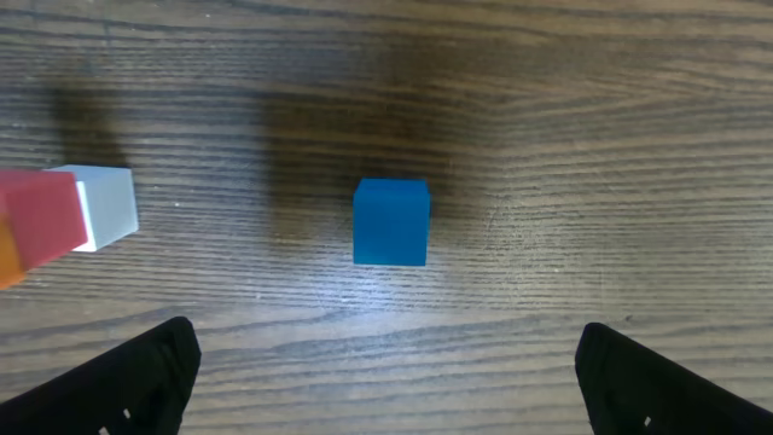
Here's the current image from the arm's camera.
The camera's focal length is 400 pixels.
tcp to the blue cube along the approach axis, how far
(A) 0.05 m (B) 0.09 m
(A) 0.05 m
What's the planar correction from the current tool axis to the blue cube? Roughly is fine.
right by 0.00 m and up by 0.02 m
